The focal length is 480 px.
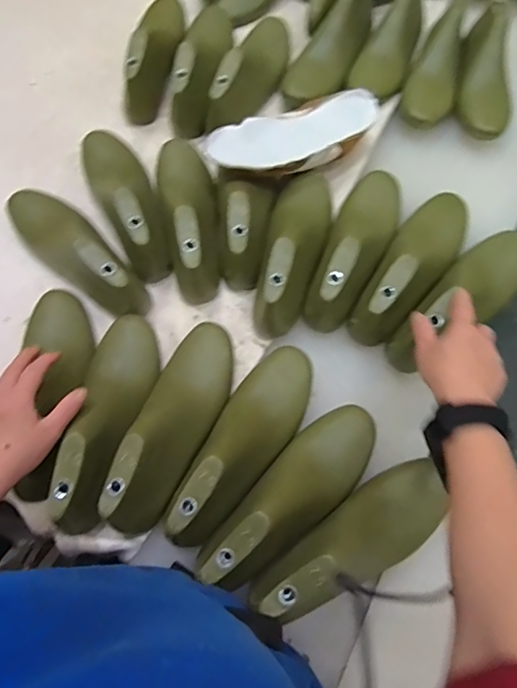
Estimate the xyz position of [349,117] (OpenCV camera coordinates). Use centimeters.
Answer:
(12.2, -30.2, 64.5)

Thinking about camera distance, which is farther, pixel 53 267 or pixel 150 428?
pixel 53 267

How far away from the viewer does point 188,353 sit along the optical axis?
56.3cm

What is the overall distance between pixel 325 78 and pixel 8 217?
1.696ft

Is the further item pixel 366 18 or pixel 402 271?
pixel 366 18

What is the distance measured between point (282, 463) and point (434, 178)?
46.1 cm

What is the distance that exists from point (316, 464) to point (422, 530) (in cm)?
12.6

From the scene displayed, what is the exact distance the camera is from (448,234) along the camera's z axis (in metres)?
0.642

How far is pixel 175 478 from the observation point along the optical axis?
1.677ft

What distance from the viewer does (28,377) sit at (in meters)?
0.482

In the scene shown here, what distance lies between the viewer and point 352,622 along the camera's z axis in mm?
496

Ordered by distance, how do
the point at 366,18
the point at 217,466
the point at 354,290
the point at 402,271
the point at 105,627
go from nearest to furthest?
the point at 105,627
the point at 217,466
the point at 402,271
the point at 354,290
the point at 366,18

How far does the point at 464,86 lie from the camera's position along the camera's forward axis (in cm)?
71.9

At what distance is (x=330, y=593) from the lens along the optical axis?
454mm

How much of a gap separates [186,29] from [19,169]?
352 mm

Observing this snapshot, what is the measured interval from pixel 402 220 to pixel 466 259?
0.098 m

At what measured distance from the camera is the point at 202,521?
0.503 meters

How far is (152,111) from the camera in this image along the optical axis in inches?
29.25

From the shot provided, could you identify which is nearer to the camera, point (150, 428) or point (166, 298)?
point (150, 428)

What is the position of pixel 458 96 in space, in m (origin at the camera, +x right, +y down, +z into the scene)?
(0.299, -0.369, 0.722)

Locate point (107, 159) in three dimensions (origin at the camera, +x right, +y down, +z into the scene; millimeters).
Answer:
(-205, -250, 656)

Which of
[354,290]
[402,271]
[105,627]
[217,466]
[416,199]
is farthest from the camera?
[416,199]

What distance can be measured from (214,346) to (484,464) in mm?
315
